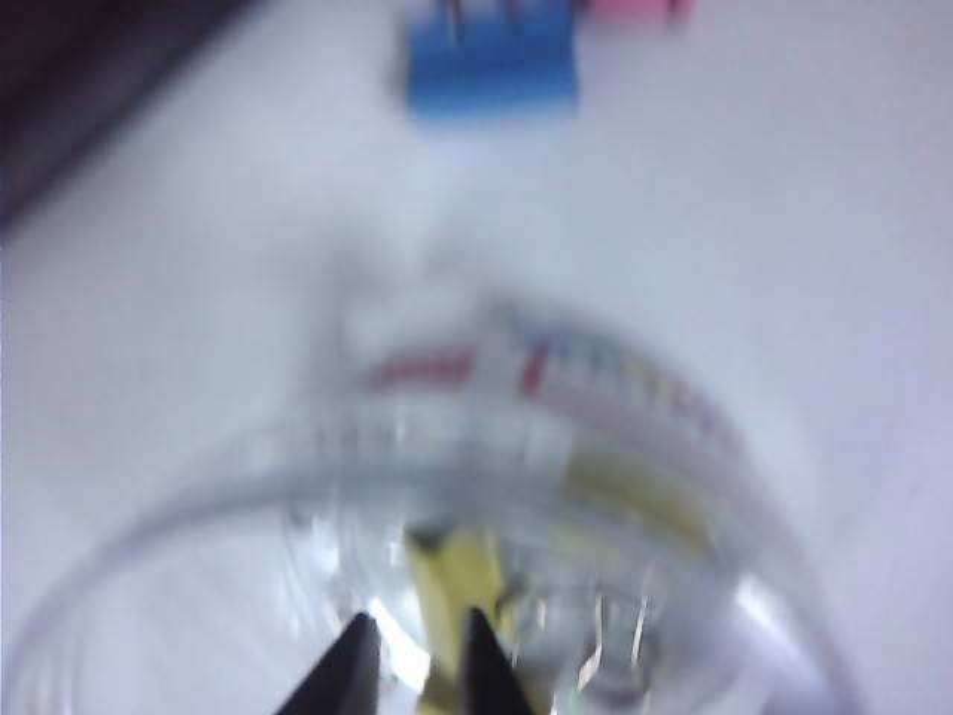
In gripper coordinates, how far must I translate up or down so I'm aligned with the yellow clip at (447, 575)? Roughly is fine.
Down: 2 centimetres.
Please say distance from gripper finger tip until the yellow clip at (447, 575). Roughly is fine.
4 centimetres.
